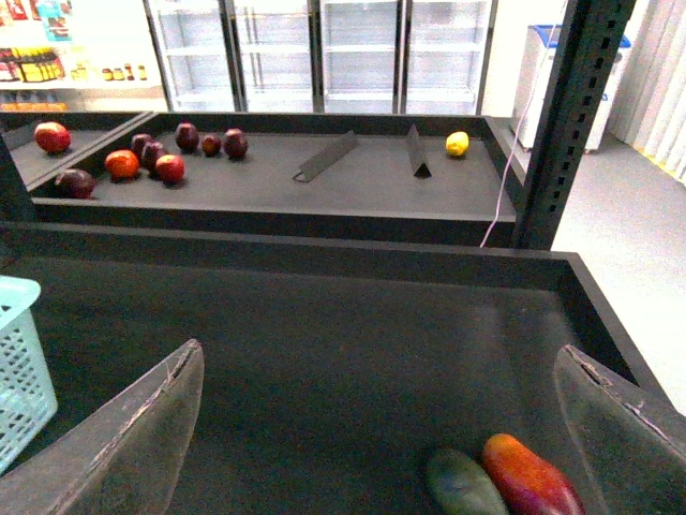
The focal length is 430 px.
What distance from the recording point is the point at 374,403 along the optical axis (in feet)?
1.897

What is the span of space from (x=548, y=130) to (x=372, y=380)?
49.8cm

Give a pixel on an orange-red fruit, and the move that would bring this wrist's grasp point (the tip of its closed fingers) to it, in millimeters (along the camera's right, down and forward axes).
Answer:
[531,476], offset (192, 206, 350)

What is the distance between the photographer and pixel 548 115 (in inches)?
27.21

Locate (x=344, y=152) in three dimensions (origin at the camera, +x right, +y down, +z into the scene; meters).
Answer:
(0.004, -0.344, 1.342)

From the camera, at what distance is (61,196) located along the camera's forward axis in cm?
103.0

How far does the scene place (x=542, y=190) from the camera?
75.1cm

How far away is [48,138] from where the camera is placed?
4.347ft

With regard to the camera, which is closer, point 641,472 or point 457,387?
point 641,472

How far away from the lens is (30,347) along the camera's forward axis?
0.476 metres

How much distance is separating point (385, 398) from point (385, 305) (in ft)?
0.668

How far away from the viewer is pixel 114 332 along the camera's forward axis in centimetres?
70.2

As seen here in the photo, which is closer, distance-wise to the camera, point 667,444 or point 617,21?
point 667,444

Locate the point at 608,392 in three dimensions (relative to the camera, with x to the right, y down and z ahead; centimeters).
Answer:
(5.1, 2.5, 8.2)

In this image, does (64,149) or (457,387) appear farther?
(64,149)

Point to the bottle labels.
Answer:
[32,67]

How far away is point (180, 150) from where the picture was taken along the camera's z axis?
1.366 metres

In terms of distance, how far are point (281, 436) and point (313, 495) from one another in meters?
0.089

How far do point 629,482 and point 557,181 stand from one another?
752 mm

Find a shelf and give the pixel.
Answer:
(269, 182)
